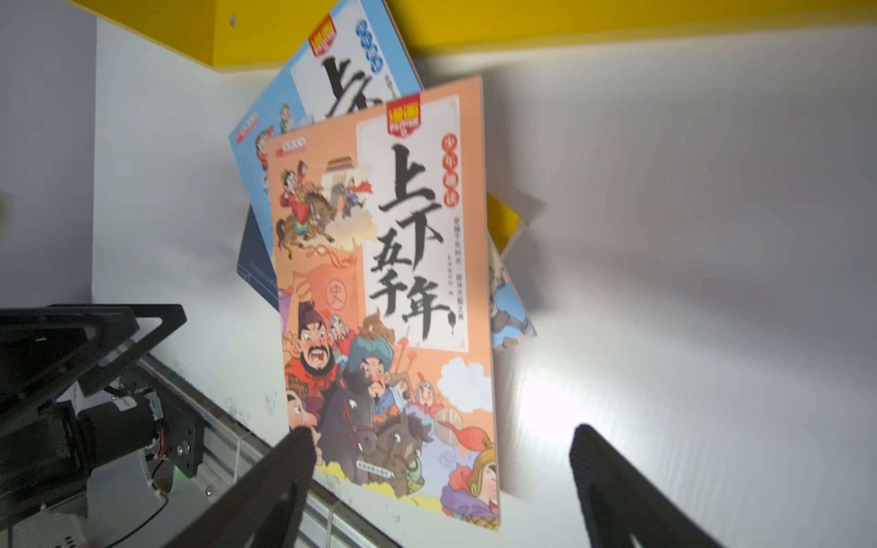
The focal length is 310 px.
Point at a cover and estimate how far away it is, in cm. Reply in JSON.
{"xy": [379, 208], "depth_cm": 19.7}
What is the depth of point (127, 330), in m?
0.188
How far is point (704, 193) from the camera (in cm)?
14.4
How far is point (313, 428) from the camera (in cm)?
23.8
